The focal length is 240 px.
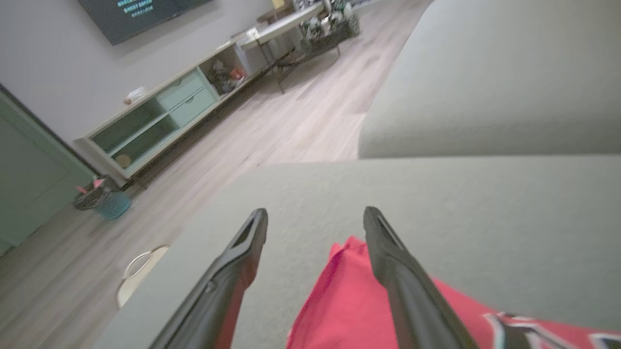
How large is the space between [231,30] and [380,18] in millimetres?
1702

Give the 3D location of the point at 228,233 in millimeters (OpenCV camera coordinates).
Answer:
(-141, 104, 411)

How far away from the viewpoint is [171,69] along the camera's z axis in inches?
86.46

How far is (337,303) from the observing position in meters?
0.203

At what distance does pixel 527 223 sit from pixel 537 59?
423 mm

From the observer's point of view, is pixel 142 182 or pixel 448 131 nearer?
pixel 448 131

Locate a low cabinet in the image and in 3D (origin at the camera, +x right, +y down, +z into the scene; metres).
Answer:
(155,116), at (-1.356, -0.495, 2.076)

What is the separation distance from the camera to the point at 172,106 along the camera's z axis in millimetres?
2011

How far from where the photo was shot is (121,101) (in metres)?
1.934

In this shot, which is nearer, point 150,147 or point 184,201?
point 184,201

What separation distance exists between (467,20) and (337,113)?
0.800 meters

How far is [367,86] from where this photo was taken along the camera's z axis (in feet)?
5.084

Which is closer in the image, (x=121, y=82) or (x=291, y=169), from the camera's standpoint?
(x=291, y=169)

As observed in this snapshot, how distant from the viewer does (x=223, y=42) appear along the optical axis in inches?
99.69

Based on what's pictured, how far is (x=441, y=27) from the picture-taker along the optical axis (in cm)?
77.4

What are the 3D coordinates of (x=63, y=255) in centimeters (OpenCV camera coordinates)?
(-182.0, 60.8, 168.1)

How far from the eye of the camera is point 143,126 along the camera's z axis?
2018mm

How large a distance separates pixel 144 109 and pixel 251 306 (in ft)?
7.527
